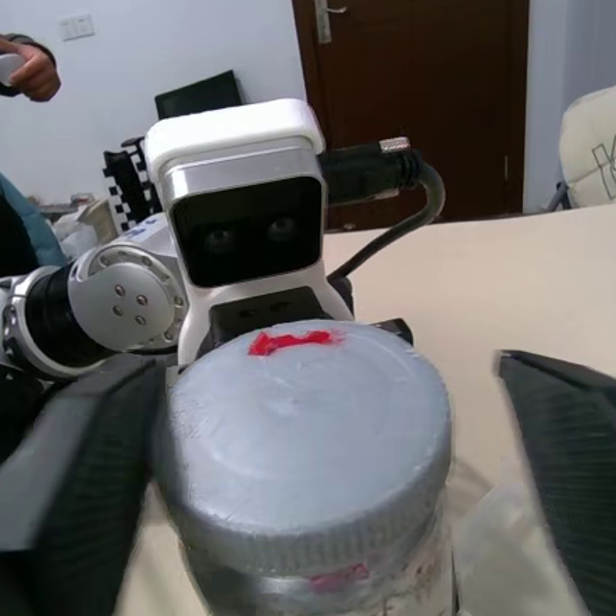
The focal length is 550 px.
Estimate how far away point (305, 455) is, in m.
0.081
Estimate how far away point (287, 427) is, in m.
0.087
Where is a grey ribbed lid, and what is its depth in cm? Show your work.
Location: (305, 455)
Edges: (157, 448), (449, 448)
Size in the image = 449 − 157 = 292 px
Physical size ≈ 4.6 cm
Depth = focal length × physical size ÷ size in the image = 550 × 4.6 ÷ 292 = 8.7 cm
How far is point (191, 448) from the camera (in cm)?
8.6
